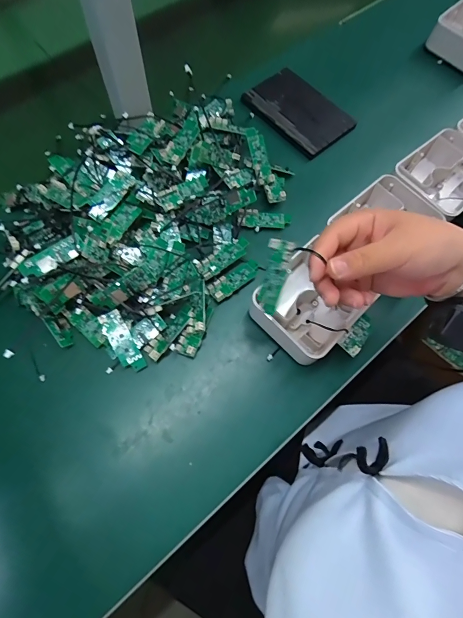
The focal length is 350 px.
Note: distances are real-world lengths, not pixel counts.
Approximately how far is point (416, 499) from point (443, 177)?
44.5cm

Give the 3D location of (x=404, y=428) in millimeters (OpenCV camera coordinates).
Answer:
(146, 101, 293)

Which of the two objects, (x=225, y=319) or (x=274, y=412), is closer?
(x=274, y=412)

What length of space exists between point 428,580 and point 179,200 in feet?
1.27

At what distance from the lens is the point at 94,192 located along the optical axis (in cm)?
39.9

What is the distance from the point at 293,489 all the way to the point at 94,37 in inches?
20.70

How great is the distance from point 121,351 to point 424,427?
11.56 inches

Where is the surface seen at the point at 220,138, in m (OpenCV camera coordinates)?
(-0.015, -0.228, 0.465)

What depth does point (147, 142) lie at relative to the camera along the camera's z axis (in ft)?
1.36

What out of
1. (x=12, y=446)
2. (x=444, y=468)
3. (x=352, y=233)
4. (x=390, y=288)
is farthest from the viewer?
(x=12, y=446)

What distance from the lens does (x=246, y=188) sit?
0.45 m

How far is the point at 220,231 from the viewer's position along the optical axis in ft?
1.42

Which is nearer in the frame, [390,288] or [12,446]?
[390,288]

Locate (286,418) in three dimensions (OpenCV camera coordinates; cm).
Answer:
(5.8, 11.6, 36.5)

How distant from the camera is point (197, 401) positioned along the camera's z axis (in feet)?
1.22

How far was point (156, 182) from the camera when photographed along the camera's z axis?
1.318 feet

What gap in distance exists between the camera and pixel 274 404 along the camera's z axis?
37.0cm

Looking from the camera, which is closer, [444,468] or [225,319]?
[444,468]

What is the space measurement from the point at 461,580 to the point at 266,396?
8.57 inches

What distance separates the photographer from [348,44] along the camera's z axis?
2.633ft

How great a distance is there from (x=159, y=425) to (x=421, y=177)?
0.50m

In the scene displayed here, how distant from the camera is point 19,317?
390 millimetres

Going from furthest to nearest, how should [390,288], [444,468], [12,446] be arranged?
[12,446] > [390,288] > [444,468]
